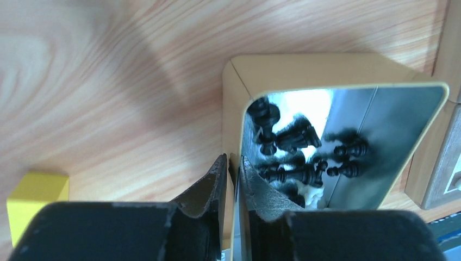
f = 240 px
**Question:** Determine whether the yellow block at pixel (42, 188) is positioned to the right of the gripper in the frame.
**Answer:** Nope

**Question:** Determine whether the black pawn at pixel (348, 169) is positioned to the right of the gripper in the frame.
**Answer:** Yep

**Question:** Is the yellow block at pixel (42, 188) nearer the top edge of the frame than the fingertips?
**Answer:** Nope

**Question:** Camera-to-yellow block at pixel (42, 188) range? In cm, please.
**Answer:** 15.0 cm

